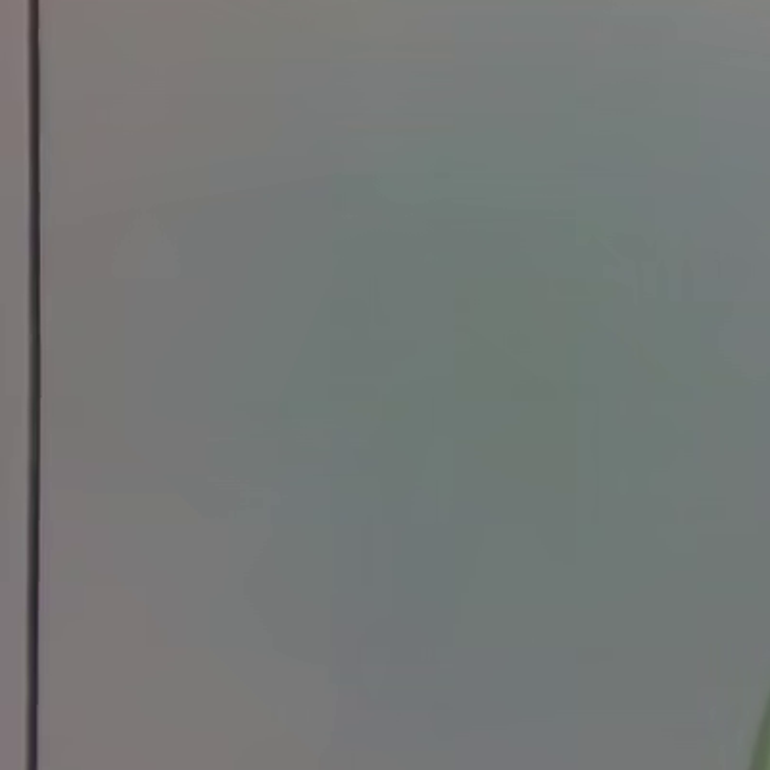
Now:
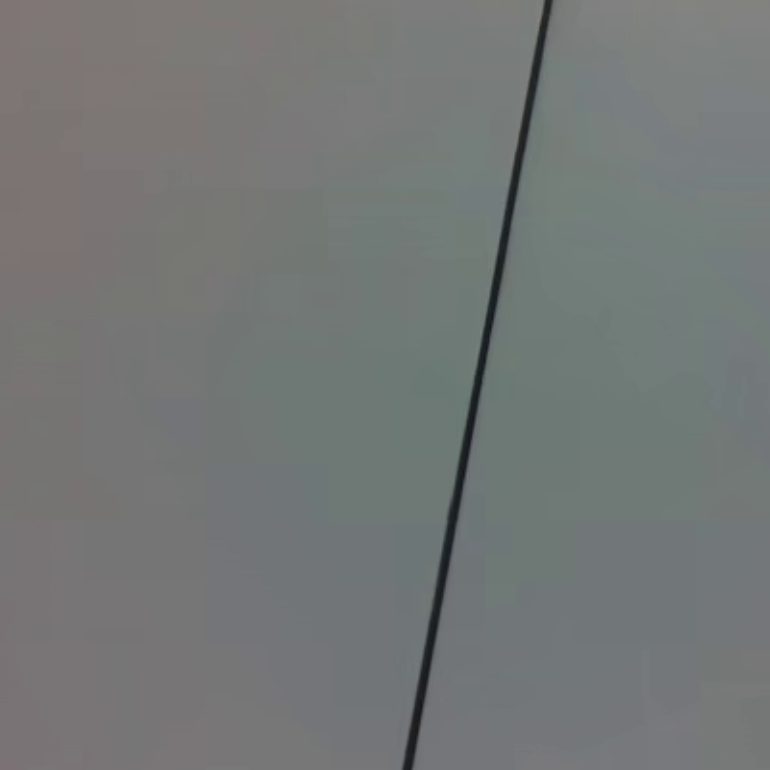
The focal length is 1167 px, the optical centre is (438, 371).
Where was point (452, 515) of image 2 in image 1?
[29, 356]
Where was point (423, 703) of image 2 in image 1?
[35, 559]
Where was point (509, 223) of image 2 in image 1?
[32, 17]
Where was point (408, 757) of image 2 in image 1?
[28, 617]
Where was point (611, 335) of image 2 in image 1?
[173, 124]
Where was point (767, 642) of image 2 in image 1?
[388, 411]
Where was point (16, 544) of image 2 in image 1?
out of view
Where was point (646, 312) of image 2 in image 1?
[207, 91]
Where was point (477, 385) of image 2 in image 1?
[30, 208]
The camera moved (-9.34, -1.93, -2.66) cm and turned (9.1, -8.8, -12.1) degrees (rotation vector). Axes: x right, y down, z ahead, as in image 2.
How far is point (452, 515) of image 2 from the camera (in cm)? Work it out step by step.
Same point in image 1: (29, 356)
Lens distortion: small
Corrected for the turn = (29, 356) rotated by (-9.1, 8.8, 12.1) degrees = (211, 474)
Disparity in x = 211 - 452 = -241 px
Pixels from centre = 211 - 438 = -227 px
Depth = (focal length * move right - pixels from centre * move ahead) / disparity = (1167 * (-9.34) - (-227) * (-2.66)) / (-241) = (-10899.78 - 603.82) / (-241) = -11503.6 / (-241) = 47.7 cm
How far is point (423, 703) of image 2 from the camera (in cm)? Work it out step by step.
Same point in image 1: (35, 559)
Lens distortion: small
Corrected for the turn = (35, 559) rotated by (-9.1, 8.8, 12.1) degrees = (167, 671)
Disparity in x = 167 - 423 = -256 px
Pixels from centre = 167 - 438 = -271 px
Depth = (focal length * move right - pixels from centre * move ahead) / disparity = (1167 * (-9.34) - (-271) * (-2.66)) / (-256) = (-10899.78 - 720.86) / (-256) = -11620.64 / (-256) = 45.4 cm
